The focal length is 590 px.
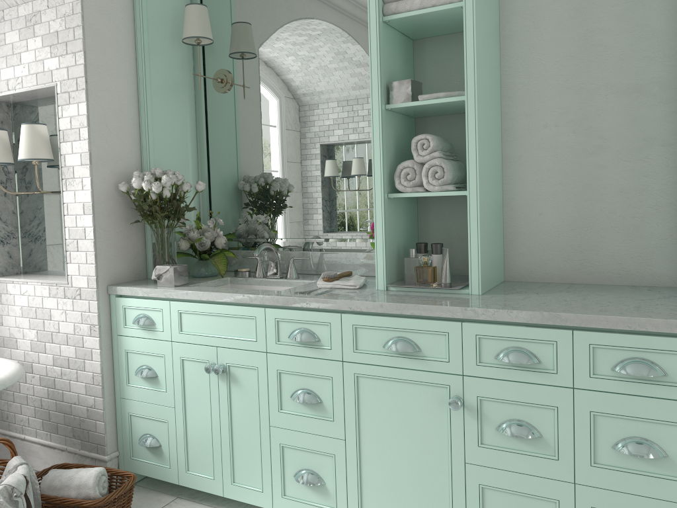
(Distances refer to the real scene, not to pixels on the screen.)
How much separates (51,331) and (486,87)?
2730 millimetres

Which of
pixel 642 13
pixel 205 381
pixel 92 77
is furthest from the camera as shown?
pixel 92 77

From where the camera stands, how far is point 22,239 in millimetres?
3744

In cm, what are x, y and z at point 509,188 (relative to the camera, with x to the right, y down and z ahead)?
(84, -20, 288)

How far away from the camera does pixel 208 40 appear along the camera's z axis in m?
3.54

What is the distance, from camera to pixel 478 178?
2510 millimetres

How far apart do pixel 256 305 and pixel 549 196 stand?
150 cm

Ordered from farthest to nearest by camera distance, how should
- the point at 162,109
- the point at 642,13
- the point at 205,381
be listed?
the point at 162,109 → the point at 205,381 → the point at 642,13

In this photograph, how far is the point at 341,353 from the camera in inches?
101

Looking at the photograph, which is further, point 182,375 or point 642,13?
point 182,375

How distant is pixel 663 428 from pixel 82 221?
2.86 m

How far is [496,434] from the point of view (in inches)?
88.9

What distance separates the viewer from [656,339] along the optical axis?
1.97 m

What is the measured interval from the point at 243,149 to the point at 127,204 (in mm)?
765

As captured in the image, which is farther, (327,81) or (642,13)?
(327,81)

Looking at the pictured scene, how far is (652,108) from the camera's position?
257 cm

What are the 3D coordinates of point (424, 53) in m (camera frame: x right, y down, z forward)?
(0.44, -0.91, 3.04)

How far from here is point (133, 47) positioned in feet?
11.2

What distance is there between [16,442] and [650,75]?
404cm

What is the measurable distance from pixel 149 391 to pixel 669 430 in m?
2.43

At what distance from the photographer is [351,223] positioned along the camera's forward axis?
3304mm

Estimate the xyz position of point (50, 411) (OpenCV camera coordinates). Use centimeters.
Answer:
(-168, 106, 343)

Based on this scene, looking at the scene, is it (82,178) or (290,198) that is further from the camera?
(290,198)
